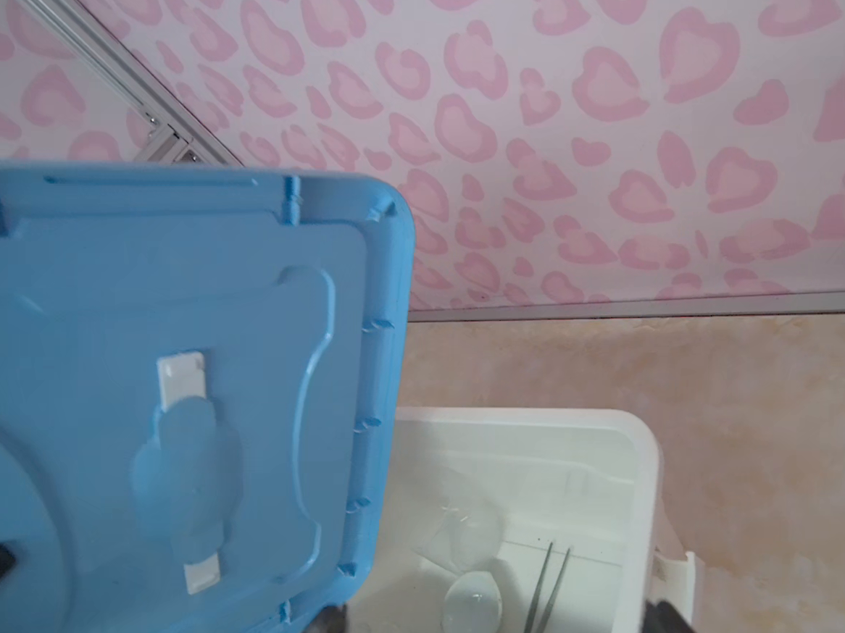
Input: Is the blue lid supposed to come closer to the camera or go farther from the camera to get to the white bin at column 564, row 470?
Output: farther
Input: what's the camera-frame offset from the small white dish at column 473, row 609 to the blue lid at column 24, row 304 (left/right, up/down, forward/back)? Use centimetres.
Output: left by 16.2 / up by 24.6 / back by 27.8
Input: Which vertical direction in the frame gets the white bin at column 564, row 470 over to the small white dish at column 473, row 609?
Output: down
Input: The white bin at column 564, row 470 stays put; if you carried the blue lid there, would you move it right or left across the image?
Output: right
